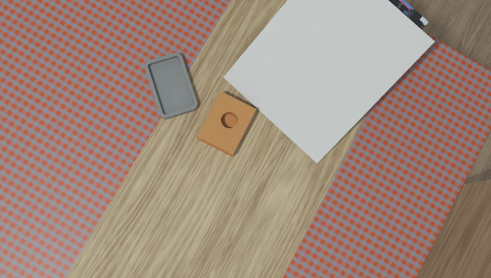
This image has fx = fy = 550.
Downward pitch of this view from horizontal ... 79 degrees
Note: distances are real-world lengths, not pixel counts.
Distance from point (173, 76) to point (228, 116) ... 9 cm
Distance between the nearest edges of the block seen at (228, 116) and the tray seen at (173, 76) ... 2 cm
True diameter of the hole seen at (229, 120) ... 2 cm
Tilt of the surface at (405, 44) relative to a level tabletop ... 28 degrees
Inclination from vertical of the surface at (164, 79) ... 90 degrees
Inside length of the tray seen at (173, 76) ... 7 cm
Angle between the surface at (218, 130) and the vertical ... 90 degrees
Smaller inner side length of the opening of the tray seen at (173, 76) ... 4 cm
